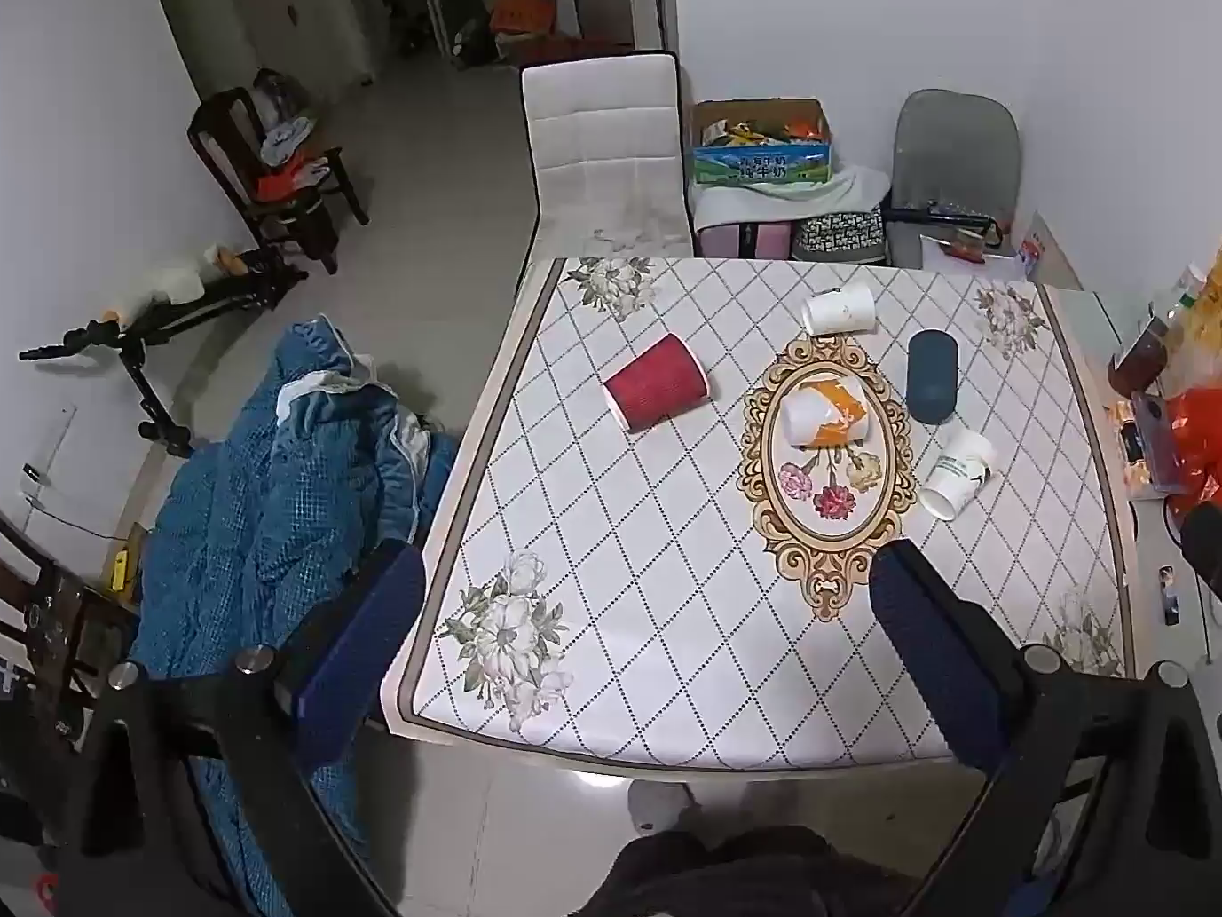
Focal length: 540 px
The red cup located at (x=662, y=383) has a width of 8.0 cm.
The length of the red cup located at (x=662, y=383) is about 11.4 cm.
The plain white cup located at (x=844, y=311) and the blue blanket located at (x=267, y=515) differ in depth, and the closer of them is the plain white cup.
